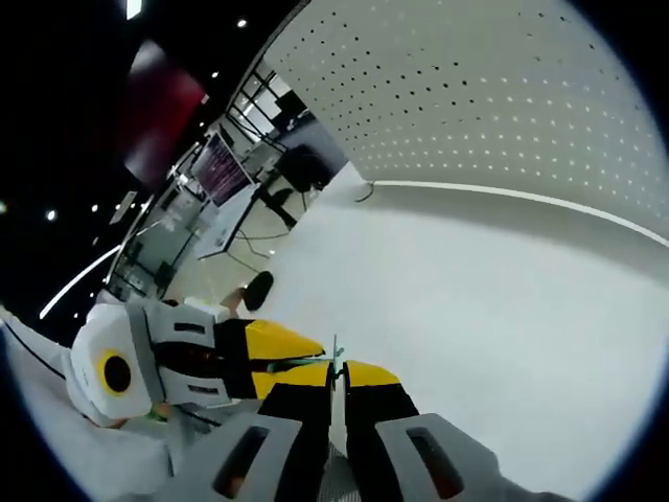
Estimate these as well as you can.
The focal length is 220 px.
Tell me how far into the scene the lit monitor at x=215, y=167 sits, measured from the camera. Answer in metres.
Around 0.663 metres
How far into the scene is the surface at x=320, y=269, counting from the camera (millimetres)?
Around 417 millimetres
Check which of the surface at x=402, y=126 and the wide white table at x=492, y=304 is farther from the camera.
The surface at x=402, y=126
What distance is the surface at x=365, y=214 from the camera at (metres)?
Around 0.432 metres
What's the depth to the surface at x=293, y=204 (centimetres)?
Around 284.1 centimetres
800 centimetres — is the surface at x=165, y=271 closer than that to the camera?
Yes
